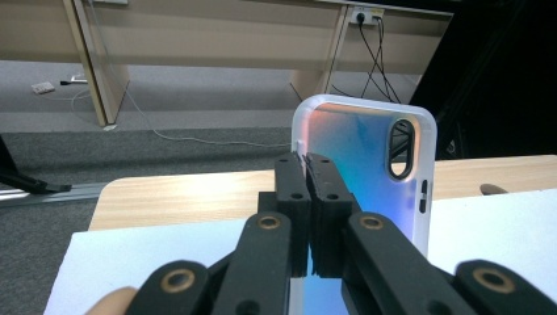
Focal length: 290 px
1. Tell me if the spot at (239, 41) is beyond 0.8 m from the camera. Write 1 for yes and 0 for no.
1
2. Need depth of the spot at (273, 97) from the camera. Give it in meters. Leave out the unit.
1.91
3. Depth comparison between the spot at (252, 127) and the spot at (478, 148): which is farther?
spot at (252, 127)
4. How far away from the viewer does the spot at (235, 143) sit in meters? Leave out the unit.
1.46
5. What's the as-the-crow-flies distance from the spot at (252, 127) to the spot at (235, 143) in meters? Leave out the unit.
0.18
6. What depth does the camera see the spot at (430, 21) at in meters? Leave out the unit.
1.42
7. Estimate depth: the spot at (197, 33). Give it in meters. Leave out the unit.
1.29
